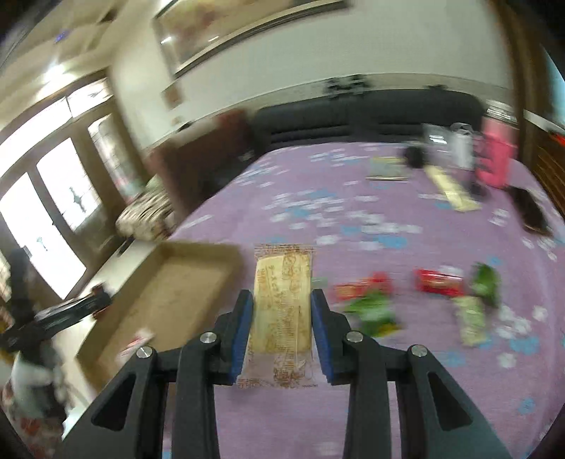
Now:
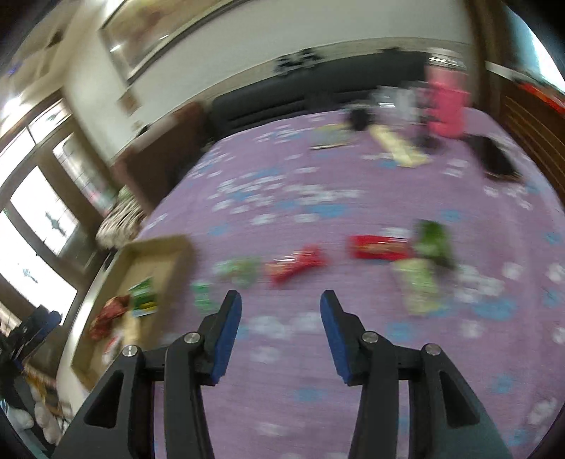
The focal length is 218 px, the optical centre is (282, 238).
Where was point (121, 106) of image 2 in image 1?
[164, 98]
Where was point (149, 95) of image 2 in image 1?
[194, 93]
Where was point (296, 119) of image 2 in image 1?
[349, 144]
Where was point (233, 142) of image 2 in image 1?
[284, 156]
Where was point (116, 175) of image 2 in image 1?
[149, 166]
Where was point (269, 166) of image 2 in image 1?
[327, 187]
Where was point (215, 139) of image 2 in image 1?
[256, 149]
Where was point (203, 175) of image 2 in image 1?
[252, 184]
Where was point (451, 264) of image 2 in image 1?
[495, 304]
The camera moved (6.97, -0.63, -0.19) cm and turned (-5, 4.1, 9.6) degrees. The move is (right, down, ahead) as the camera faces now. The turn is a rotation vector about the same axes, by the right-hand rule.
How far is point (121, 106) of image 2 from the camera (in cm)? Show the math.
In image 1: (164, 98)
Lens distortion: too large to triangulate
Depth by eye ≈ 166.5 cm
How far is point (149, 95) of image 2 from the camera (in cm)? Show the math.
In image 1: (194, 93)
Lens distortion: too large to triangulate
Depth by eye ≈ 155.8 cm
